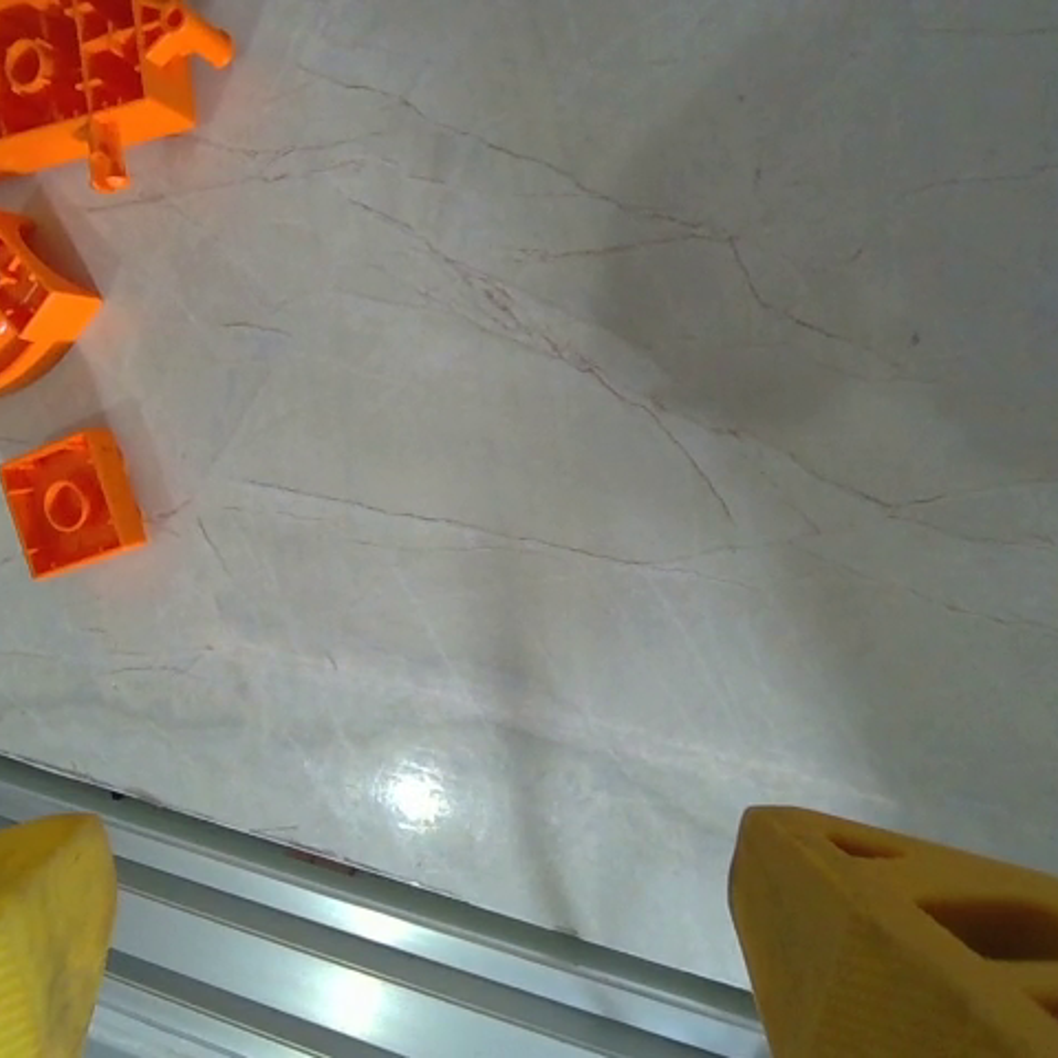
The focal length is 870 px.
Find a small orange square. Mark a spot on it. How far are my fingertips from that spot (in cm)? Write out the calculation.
Where the fingertips would meet: pixel (420, 858), depth ≈ 9.3 cm
Small orange square: pixel (71, 501), depth ≈ 22.2 cm
Ahead = object depth − fingertip depth = 22.2 − 9.3 = 12.9 cm
Right of the fingertips ≈ -8.7 cm
Down from the fingertips ≈ -4.3 cm
Straight-line distance = √(ahead² + right² + down²) = √(12.9² + (-8.7)² + (-4.3)²) = 16.1 cm
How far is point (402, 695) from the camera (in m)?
0.211
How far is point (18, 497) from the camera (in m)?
0.225
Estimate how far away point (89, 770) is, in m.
0.246
